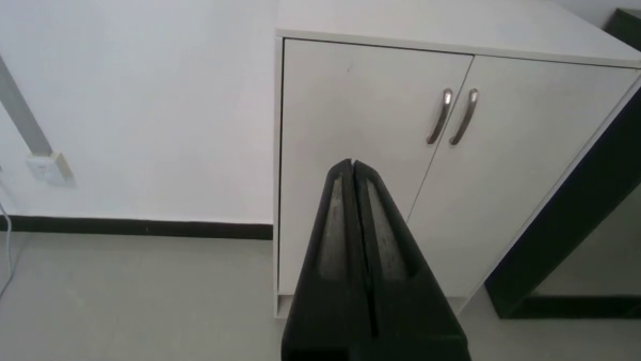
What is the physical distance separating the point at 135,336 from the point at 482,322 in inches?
36.13

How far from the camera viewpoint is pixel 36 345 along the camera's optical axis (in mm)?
824

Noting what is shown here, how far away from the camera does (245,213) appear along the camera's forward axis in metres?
1.008

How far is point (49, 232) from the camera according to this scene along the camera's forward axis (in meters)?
1.022

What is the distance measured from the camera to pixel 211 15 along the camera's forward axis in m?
0.650

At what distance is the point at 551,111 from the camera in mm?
502

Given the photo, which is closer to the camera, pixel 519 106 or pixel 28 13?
pixel 519 106

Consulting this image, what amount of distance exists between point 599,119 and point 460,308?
573mm

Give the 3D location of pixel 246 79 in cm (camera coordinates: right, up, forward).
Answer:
(-15.4, 21.1, 73.4)

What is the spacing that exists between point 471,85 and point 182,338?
848 millimetres

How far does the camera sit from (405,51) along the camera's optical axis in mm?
419

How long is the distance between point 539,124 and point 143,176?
0.878 m

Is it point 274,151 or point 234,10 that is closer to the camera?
point 274,151

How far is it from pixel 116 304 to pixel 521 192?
0.979 metres

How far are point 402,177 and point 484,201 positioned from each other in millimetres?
178

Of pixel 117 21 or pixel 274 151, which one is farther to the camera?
pixel 117 21

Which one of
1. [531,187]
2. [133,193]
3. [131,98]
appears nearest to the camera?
[531,187]

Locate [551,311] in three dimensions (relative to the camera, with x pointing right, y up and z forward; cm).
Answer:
(65.8, -37.2, 97.4)

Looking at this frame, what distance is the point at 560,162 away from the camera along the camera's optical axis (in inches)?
22.59

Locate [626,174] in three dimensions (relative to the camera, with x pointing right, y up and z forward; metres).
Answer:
(0.560, 0.010, 0.629)

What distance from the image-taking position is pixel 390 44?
16.12 inches

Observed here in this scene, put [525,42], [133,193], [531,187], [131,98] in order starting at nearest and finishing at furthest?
[525,42], [531,187], [131,98], [133,193]

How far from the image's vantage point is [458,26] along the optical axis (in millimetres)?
467
